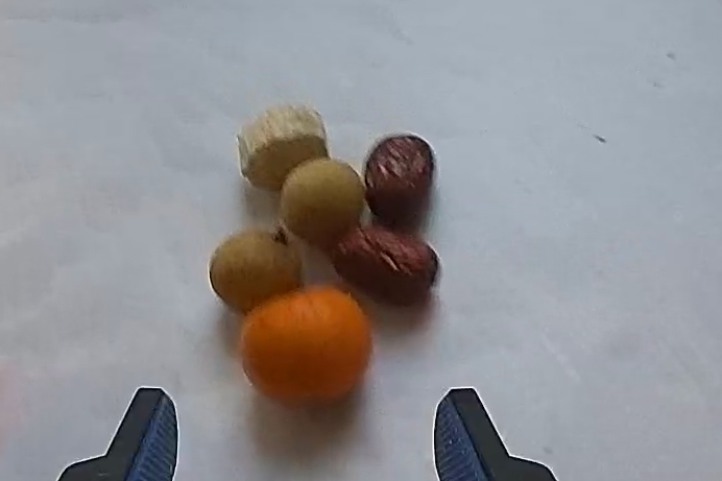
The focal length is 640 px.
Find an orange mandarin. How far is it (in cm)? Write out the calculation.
Position in the image: (307, 342)
Edges: (239, 346), (371, 346)
Size in the image = 371 − 239 = 132 px
Actual size ≈ 3.2 cm
Depth = focal length × actual size ÷ size in the image = 640 × 3.2 ÷ 132 = 15.5 cm
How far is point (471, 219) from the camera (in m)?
0.18
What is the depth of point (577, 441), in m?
0.14
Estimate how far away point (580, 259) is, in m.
0.17
